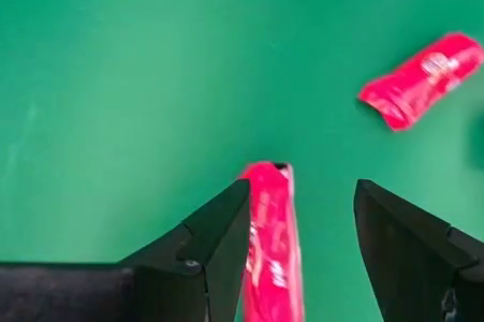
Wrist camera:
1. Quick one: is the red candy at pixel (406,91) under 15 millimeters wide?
no
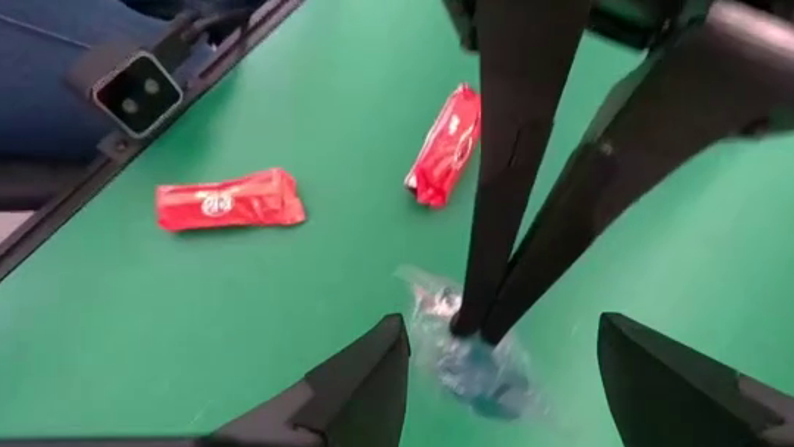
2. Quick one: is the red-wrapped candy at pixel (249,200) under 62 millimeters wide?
yes
